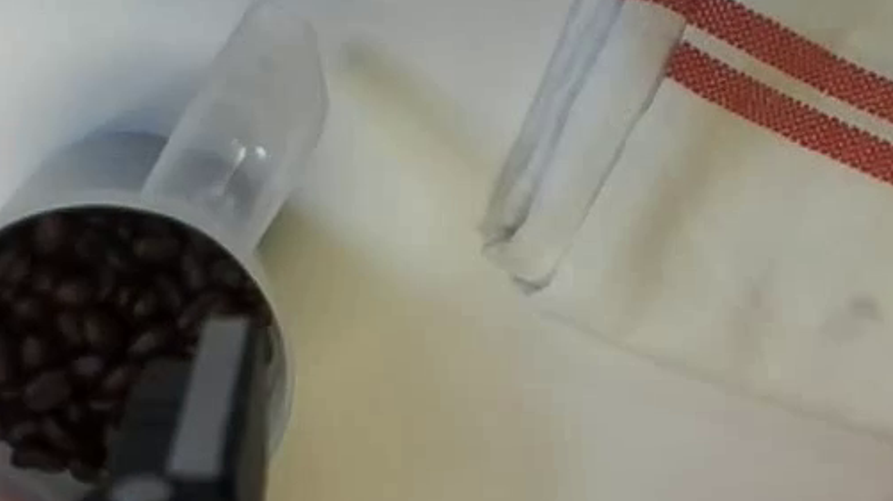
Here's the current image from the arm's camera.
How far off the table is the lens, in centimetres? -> 35.1
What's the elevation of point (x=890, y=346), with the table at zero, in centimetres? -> 1.8
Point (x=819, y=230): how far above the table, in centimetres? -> 2.0
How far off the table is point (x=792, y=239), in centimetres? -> 2.1
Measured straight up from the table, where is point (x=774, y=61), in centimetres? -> 2.0
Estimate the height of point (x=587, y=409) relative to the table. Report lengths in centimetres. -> 0.0
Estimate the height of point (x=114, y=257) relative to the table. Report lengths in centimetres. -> 6.5
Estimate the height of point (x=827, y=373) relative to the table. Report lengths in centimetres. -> 1.9
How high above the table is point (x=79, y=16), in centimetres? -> 0.0
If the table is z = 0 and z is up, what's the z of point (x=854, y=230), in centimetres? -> 1.9
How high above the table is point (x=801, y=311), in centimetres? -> 2.1
